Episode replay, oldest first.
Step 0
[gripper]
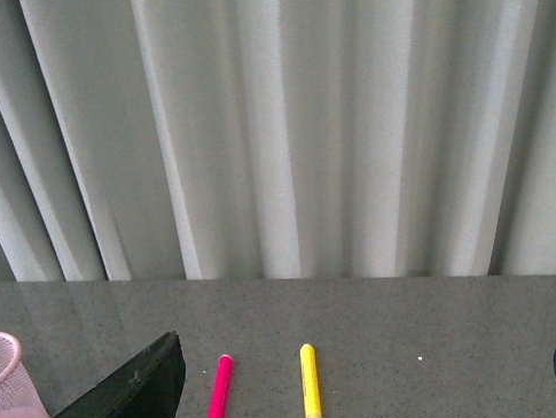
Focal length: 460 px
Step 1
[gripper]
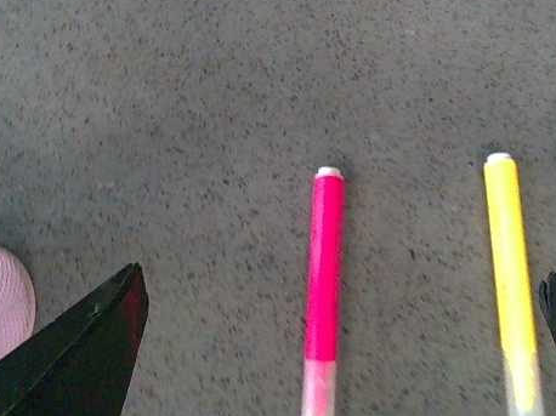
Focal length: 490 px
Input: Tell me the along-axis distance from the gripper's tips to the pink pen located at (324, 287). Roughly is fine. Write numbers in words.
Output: Ten centimetres
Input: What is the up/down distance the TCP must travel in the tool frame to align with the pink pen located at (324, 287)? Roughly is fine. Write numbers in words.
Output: Down by ten centimetres
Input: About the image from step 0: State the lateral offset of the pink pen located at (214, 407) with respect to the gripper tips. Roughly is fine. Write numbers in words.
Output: Left by twelve centimetres
